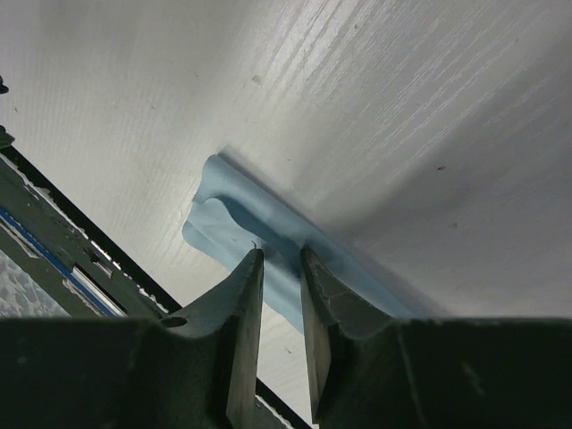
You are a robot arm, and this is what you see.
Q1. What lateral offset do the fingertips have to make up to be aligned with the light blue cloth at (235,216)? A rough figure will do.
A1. left: 2 cm

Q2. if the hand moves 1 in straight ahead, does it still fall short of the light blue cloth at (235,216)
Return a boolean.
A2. false

